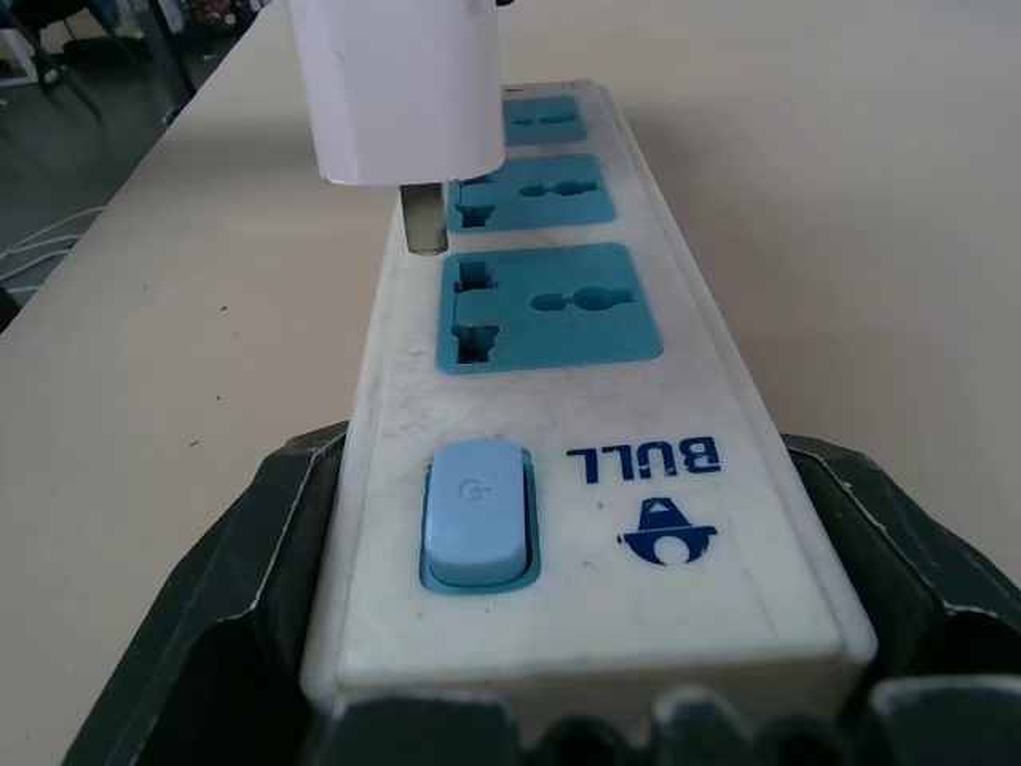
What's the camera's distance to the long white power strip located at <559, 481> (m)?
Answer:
Depth: 0.073 metres.
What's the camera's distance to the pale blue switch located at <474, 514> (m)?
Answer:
Depth: 0.068 metres.
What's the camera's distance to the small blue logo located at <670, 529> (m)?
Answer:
Depth: 0.067 metres.
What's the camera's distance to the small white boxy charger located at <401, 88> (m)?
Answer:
Depth: 0.075 metres.
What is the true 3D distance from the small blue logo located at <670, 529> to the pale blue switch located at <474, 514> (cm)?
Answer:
~2.1 centimetres
